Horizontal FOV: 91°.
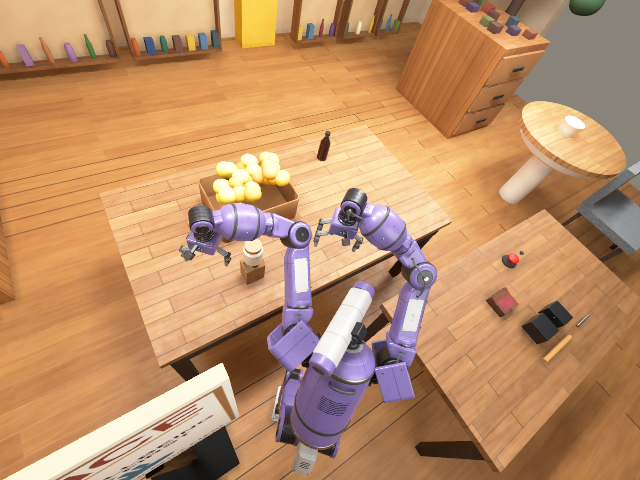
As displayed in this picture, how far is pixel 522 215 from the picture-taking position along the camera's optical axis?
11.787ft

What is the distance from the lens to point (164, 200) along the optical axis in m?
1.78

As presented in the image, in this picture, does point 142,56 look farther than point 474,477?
Yes

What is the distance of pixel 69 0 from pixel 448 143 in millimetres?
4284

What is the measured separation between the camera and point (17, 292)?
7.079 feet

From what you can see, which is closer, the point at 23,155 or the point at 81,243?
the point at 81,243

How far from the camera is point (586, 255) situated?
227.5 centimetres

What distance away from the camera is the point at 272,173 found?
5.303ft

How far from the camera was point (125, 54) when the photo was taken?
12.421 feet

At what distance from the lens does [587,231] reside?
12.008 ft

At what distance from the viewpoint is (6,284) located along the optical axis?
2097mm

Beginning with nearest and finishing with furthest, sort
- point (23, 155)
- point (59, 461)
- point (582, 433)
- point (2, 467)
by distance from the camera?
point (59, 461)
point (2, 467)
point (582, 433)
point (23, 155)

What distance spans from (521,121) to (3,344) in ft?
14.52

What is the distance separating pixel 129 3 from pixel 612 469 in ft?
19.06

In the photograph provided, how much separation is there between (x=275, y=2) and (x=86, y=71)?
244.0 cm

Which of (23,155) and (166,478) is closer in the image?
(166,478)

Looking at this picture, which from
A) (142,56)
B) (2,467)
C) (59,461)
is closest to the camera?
(59,461)

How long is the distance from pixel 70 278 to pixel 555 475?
3706mm

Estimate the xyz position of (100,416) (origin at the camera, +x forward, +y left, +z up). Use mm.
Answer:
(1881, 1315, -1057)

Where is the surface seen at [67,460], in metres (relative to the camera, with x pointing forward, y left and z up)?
(0.432, 0.347, -0.303)

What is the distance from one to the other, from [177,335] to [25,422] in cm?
127.7

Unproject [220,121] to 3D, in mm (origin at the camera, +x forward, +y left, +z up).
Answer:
(3471, 1100, 1310)

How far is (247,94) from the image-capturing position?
12.538 ft
